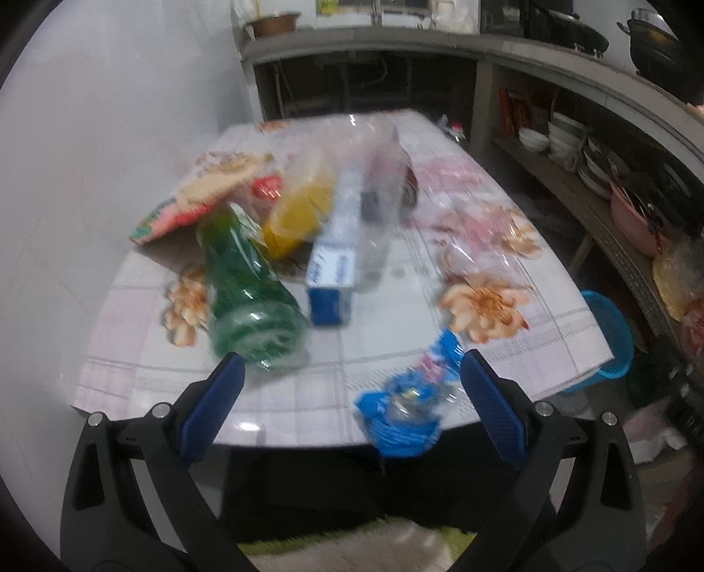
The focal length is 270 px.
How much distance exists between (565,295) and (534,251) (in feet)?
0.22

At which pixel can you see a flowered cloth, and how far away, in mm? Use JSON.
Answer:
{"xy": [396, 308], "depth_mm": 235}

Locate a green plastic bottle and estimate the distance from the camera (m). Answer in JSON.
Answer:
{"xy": [251, 291], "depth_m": 0.167}

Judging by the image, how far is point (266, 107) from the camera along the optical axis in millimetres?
1098

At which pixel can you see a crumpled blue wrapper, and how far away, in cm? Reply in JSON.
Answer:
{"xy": [405, 405], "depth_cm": 14.8}

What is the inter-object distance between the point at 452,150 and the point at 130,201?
0.59 m

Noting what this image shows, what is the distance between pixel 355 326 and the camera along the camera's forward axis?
22.5cm

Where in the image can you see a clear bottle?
[379, 211]

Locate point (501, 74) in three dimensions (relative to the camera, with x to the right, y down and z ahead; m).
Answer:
(0.589, -0.825, 0.720)

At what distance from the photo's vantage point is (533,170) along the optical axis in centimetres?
75.0

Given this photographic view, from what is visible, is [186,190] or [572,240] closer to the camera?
[186,190]

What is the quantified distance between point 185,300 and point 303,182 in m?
0.18

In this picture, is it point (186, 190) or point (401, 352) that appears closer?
point (401, 352)

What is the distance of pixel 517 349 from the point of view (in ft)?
0.64

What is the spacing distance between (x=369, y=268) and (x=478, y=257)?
110mm

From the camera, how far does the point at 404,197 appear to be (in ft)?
0.94

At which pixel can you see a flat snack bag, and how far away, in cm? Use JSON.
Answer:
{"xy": [198, 198], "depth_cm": 24.4}

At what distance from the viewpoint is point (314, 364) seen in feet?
0.67

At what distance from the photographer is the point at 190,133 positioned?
0.50 metres

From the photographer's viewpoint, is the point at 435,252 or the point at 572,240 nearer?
the point at 435,252

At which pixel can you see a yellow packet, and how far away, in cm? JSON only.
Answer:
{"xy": [299, 216], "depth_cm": 22.4}

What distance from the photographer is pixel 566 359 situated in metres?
0.18

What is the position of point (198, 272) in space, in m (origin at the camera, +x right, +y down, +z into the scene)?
(-0.178, -0.009, 0.273)
